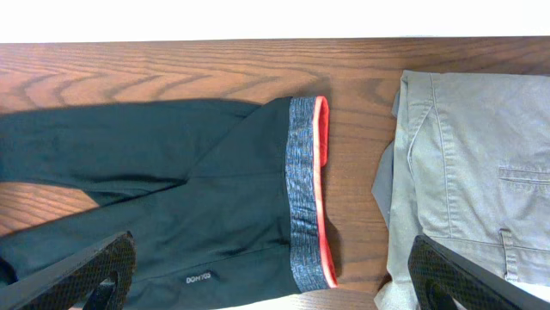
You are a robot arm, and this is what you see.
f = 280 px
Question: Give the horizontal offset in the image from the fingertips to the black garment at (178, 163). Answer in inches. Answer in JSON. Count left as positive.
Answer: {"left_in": 5.9}

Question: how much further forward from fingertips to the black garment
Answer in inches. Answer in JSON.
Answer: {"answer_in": 12.4}

